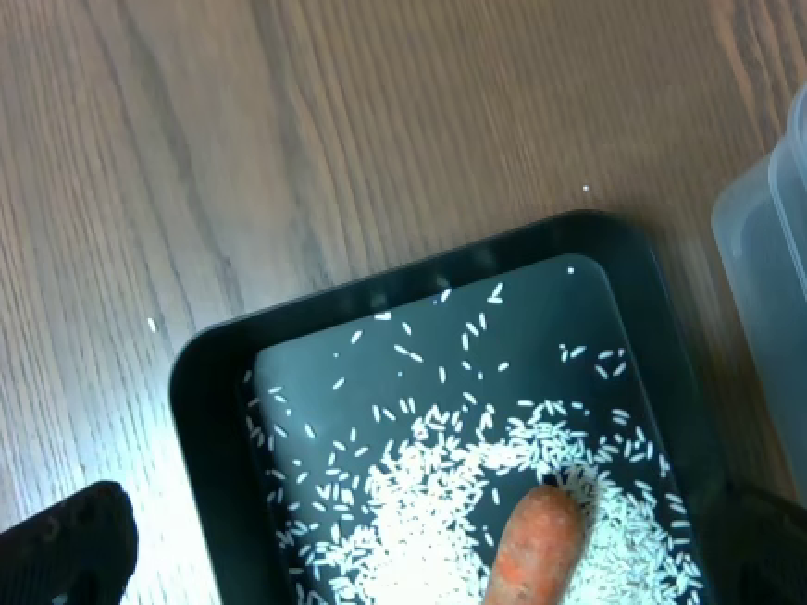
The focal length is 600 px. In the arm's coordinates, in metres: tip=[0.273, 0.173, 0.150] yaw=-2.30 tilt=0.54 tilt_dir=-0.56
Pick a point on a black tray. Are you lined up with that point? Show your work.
Black tray: pixel (615, 309)
Going straight down, the gripper lands at: (446, 409)
Gap right in the image: about 0.070 m
Gap up in the image: about 0.042 m
Image right, in the arm's axes = (cos(yaw), sin(yaw)) = (cos(-2.30), sin(-2.30)) = (-0.666, -0.746)
Image up, in the arm's axes = (-sin(yaw), cos(yaw)) = (0.746, -0.666)
Move = gap right * image right + gap up * image up = 0.070 * (-0.666, -0.746) + 0.042 * (0.746, -0.666) = (-0.015, -0.080) m
New position = tip + move = (0.273, 0.173) + (-0.015, -0.080) = (0.258, 0.093) m
Distance to move = sqrt((-0.015)^2 + (-0.080)^2) = 0.081 m
Lined up (within 0.02 m)? 0.081 >= 0.02, so no
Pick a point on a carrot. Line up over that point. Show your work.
Carrot: pixel (541, 546)
Going straight down, the gripper lands at: (446, 409)
Gap right in the image: about 0.036 m
Gap up in the image: about -0.047 m
Image right, in the arm's axes = (cos(yaw), sin(yaw)) = (cos(-2.30), sin(-2.30)) = (-0.666, -0.746)
Image up, in the arm's axes = (-sin(yaw), cos(yaw)) = (0.746, -0.666)
Move = gap right * image right + gap up * image up = 0.036 * (-0.666, -0.746) + (-0.047) * (0.746, -0.666) = (-0.059, 0.004) m
New position = tip + move = (0.273, 0.173) + (-0.059, 0.004) = (0.214, 0.177) m
Distance to move = sqrt((-0.059)^2 + 0.004^2) = 0.059 m
Already lined up (within 0.02 m)? 0.059 >= 0.02, so no
